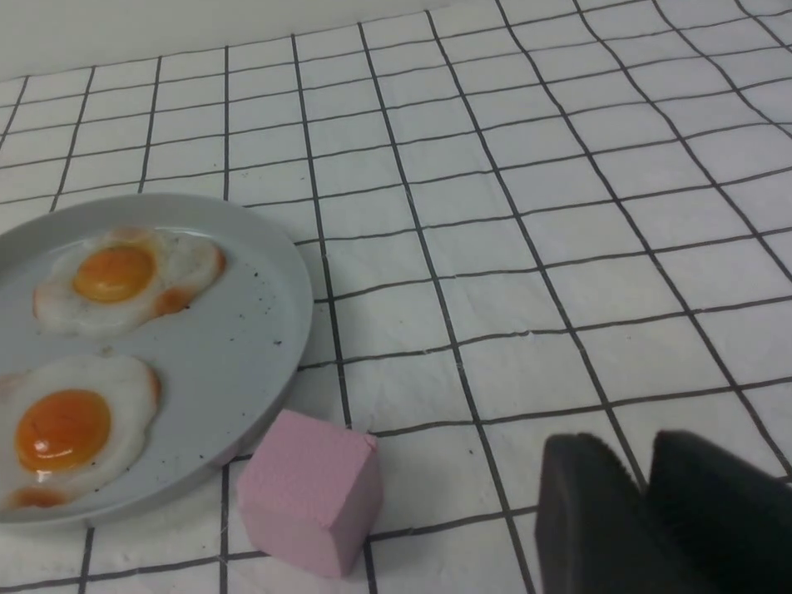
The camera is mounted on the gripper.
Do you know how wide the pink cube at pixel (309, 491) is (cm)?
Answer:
approximately 4.8 cm
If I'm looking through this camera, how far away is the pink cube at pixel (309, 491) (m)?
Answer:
approximately 0.228 m
